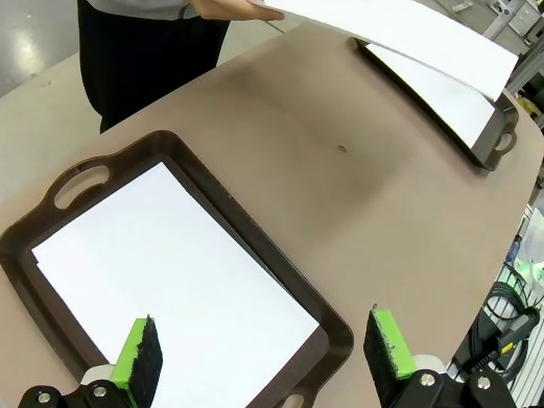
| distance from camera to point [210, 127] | 54 cm. |
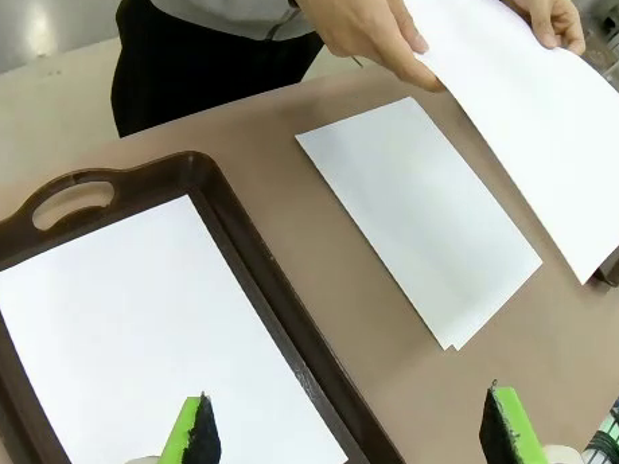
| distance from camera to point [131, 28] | 64 cm. |
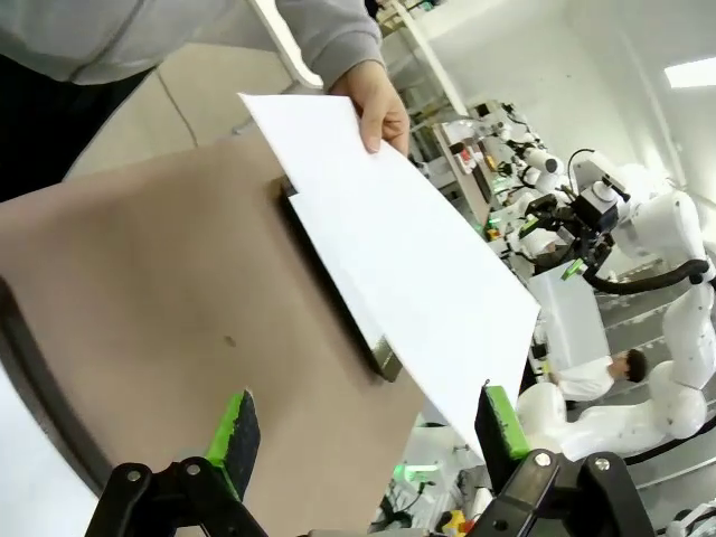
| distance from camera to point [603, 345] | 205 cm. |
